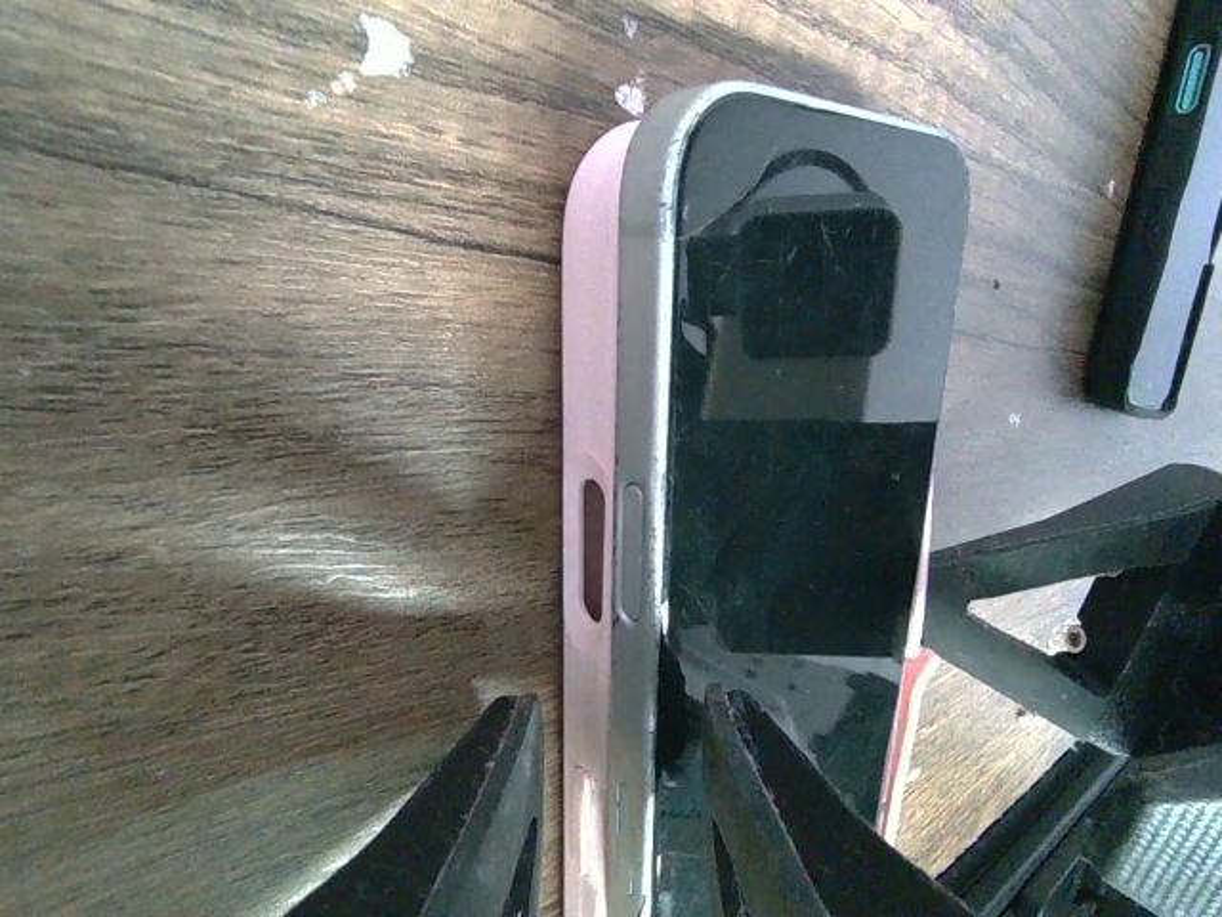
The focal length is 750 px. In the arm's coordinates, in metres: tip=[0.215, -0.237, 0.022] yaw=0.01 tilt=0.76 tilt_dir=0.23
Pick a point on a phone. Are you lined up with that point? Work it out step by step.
Phone: pixel (766, 234)
Where the gripper would land, going straight down: (623, 737)
Offset right in the image ≈ 0.021 m
Offset up in the image ≈ 0.062 m
Image right, in the arm's axes = (cos(yaw), sin(yaw)) = (cos(0.01), sin(0.01)) = (1.000, 0.010)
Image up, in the arm's axes = (-sin(yaw), cos(yaw)) = (-0.010, 1.000)
Move = offset right × image right + offset up × image up = 0.021 × (1.000, 0.010) + 0.062 × (-0.010, 1.000) = (0.020, 0.062) m
Goal = tip + move = (0.215, -0.237) + (0.020, 0.062) = (0.235, -0.175) m
Distance to move = √(0.020² + 0.062²) = 0.065 m
Lined up (within 0.02 m)? 0.065 ≥ 0.02, so no
